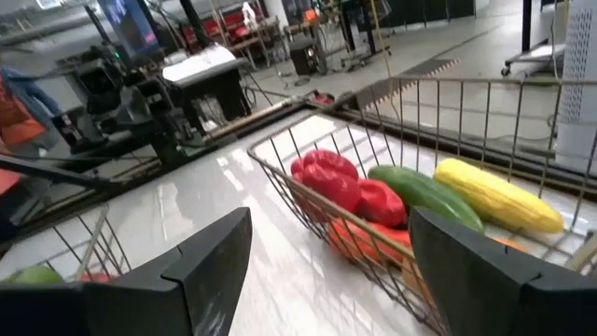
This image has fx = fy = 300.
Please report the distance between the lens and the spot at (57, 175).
63.8 centimetres
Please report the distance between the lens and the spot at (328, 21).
450.0 centimetres
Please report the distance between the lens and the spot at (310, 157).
32.1 centimetres
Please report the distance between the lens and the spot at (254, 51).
491.6 centimetres
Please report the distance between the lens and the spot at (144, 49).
99.8 centimetres
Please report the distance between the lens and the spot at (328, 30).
480.0 centimetres
